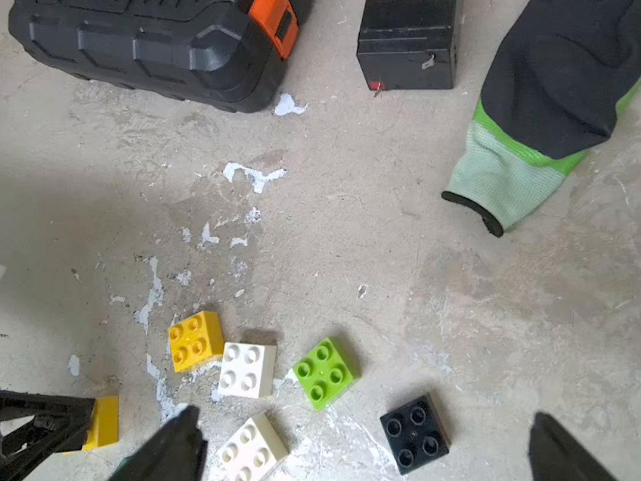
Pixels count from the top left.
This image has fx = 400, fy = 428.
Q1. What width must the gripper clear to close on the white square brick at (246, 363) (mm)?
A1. 37 mm

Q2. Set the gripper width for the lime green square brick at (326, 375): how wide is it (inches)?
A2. 1.3 in

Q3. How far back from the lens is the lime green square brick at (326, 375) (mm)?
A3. 264 mm

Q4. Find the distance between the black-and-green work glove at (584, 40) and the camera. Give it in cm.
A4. 28.2 cm

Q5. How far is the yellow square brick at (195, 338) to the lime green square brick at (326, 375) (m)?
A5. 0.105 m

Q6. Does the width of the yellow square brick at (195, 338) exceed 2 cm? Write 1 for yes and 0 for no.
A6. 1

